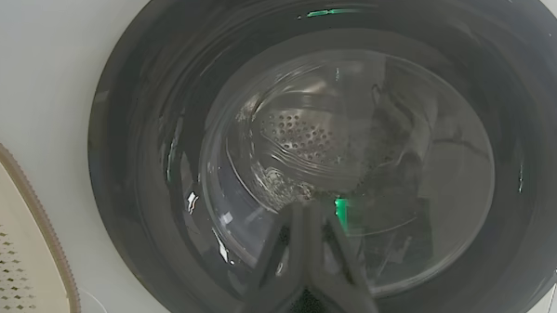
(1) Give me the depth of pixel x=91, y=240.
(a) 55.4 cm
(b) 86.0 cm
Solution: (a)
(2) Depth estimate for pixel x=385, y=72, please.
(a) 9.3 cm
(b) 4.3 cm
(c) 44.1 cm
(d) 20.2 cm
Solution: (c)
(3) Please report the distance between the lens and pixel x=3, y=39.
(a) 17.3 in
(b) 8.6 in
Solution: (a)
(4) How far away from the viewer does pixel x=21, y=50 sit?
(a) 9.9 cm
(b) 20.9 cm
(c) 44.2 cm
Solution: (c)
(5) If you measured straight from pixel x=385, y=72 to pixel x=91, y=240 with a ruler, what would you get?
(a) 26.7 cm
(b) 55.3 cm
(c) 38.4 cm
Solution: (c)
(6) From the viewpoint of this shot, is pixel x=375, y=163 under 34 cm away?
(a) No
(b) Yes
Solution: (a)
